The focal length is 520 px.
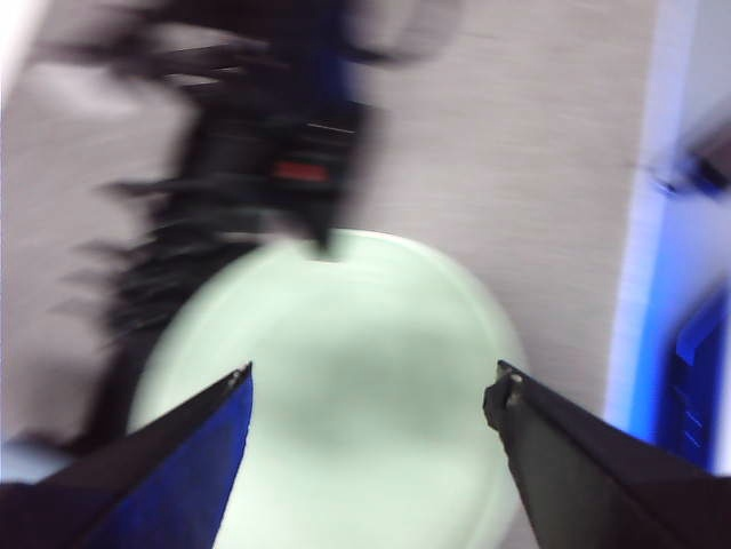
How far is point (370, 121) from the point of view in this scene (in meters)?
0.41

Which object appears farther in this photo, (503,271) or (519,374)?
(503,271)

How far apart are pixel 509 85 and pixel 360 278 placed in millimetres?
170

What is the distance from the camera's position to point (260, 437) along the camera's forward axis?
0.34 meters

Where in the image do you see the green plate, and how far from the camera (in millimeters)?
(343,389), 328 millimeters

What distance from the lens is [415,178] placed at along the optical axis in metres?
0.38

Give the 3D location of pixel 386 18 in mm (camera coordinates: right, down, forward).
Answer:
(10, -211, 430)

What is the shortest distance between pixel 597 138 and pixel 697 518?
0.997ft

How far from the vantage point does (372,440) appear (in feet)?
1.01

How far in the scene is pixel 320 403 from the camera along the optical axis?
1.079 feet

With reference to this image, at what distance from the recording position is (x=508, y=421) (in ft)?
0.40

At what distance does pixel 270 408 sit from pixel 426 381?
106 millimetres

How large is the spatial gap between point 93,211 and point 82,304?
0.10 metres

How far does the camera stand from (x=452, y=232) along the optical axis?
13.77 inches

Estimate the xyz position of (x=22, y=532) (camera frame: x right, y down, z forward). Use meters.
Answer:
(-0.038, 0.028, 0.056)

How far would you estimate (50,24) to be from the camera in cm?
68.7

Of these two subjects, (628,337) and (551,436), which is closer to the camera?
(551,436)

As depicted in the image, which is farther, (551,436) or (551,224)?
(551,224)
